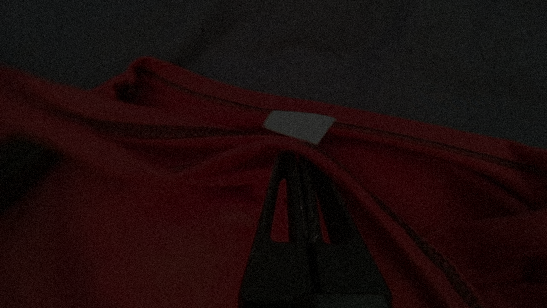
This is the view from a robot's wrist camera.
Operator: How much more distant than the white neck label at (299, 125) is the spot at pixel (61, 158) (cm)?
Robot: 3
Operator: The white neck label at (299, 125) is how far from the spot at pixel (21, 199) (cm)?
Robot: 16
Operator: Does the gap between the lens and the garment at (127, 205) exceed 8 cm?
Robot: Yes.
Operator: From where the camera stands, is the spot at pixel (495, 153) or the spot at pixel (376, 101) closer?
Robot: spot at pixel (495, 153)
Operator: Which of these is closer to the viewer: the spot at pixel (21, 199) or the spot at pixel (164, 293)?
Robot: spot at pixel (164, 293)
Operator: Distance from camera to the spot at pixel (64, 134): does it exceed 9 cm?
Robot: Yes.
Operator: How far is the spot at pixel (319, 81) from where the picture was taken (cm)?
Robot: 15
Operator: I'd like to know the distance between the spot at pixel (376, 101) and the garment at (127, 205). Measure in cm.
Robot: 13
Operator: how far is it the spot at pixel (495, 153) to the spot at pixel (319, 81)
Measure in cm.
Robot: 8
